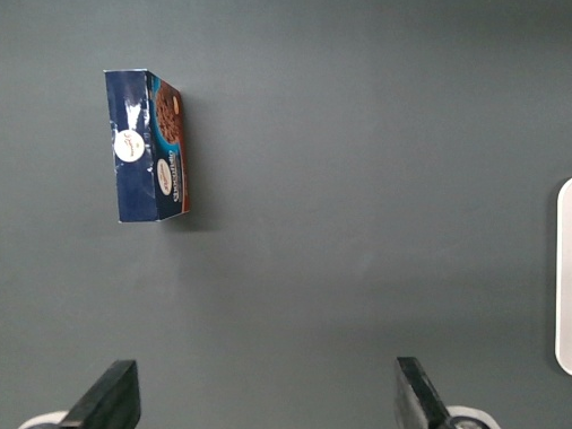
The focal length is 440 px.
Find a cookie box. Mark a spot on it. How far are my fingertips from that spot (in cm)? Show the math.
Where the fingertips would meet: pixel (262, 358), depth ≈ 16.3 cm
Cookie box: pixel (147, 146), depth ≈ 43.8 cm
Ahead = object depth - fingertip depth = 43.8 - 16.3 = 27.5 cm
Right of the fingertips ≈ -13.5 cm
Down from the fingertips ≈ -12.5 cm
Distance = √(ahead² + right² + down²) = √(27.5² + (-13.5)² + (-12.5)²) = 33.1 cm
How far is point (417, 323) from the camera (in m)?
0.576
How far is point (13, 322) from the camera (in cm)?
58.6
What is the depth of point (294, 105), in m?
0.550
